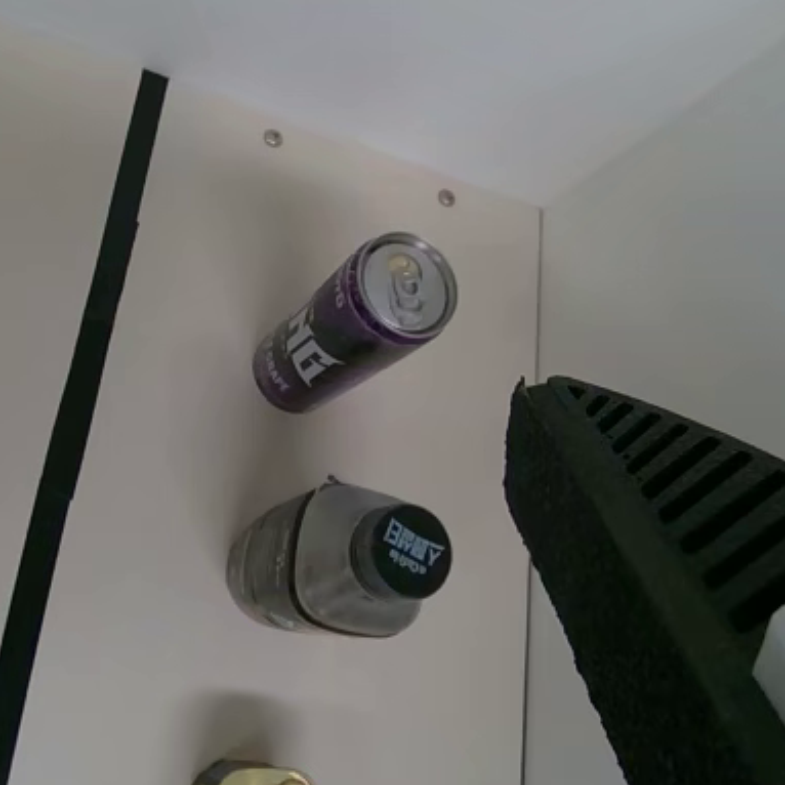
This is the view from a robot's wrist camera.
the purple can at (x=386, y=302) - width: 0.051 metres
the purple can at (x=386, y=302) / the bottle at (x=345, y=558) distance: 0.120 metres
